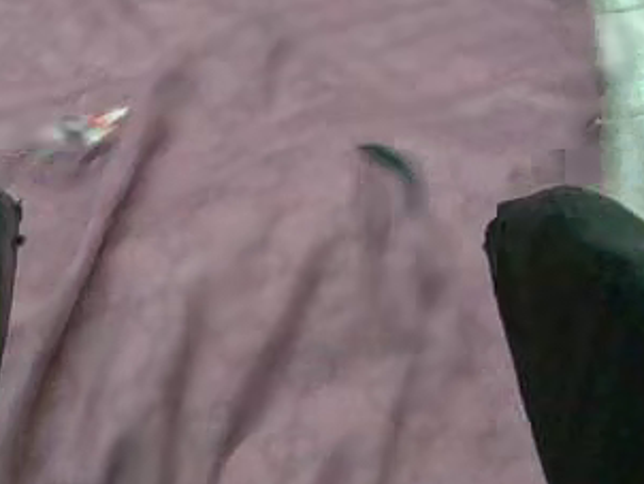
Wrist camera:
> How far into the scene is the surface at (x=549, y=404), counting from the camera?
Roughly 9.4 centimetres
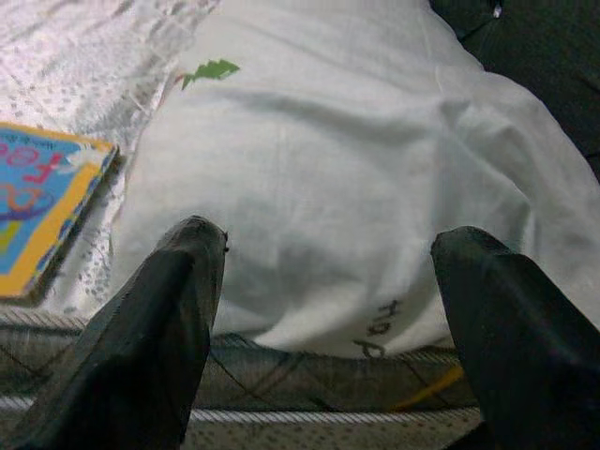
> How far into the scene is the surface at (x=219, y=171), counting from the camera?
Roughly 22.8 centimetres
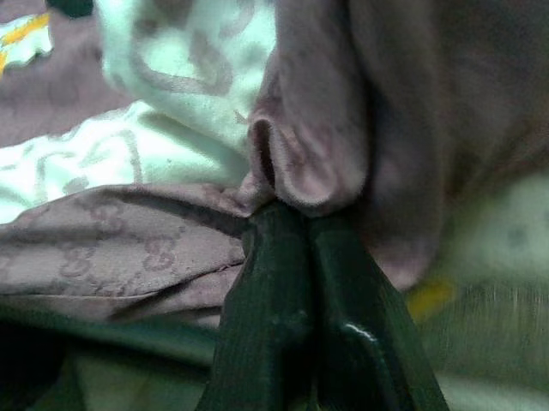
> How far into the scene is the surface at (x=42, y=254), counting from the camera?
Roughly 11.1 centimetres
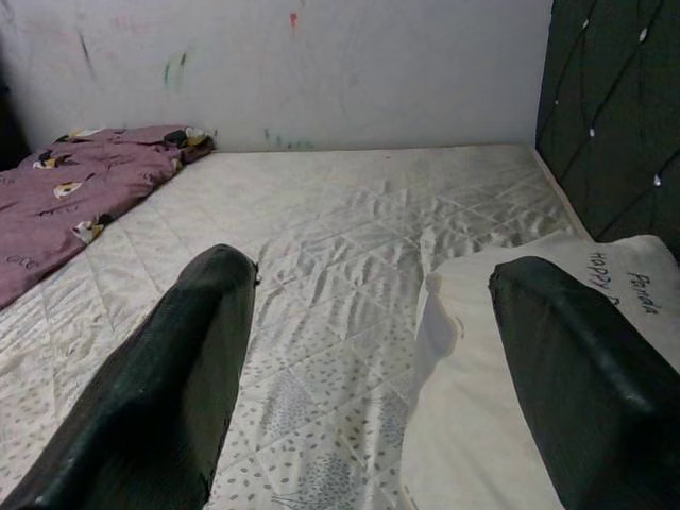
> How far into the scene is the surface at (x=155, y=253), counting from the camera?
Roughly 95.0 centimetres
